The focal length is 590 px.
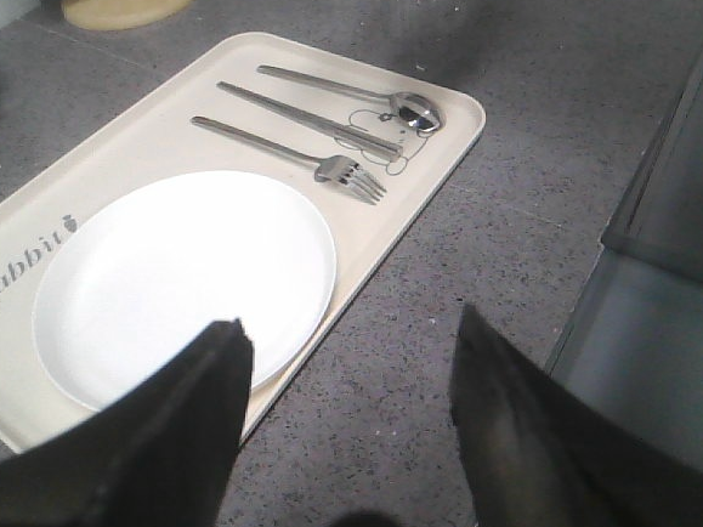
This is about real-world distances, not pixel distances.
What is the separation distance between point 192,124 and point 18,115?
16.5 cm

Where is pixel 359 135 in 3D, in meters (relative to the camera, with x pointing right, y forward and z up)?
(0.007, 0.462, 0.100)

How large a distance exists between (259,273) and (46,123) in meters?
0.274

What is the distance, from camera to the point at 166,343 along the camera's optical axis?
0.358 meters

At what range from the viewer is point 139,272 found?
15.42 inches

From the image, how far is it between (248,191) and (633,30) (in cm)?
37.4

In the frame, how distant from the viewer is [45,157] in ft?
1.589

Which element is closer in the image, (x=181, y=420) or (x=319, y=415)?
(x=181, y=420)

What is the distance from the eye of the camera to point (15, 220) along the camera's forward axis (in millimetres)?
435

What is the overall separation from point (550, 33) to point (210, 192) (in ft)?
1.113

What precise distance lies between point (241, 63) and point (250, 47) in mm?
24

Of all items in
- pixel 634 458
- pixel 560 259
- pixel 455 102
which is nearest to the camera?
pixel 634 458

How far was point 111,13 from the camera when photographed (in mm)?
603

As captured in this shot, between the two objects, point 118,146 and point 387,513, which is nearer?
point 387,513

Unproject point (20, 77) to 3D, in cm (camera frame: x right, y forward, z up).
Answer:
(-31.5, 56.2, 17.7)

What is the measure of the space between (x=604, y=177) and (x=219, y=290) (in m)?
0.274

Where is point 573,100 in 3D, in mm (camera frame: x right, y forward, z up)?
(177, 470, 130)

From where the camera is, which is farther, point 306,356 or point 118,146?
point 118,146

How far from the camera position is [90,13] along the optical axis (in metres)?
0.607

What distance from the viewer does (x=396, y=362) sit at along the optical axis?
34.2cm

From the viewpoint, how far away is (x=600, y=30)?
1.725 feet

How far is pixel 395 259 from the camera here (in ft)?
1.272

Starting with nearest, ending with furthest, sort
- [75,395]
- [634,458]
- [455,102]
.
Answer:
[634,458]
[75,395]
[455,102]
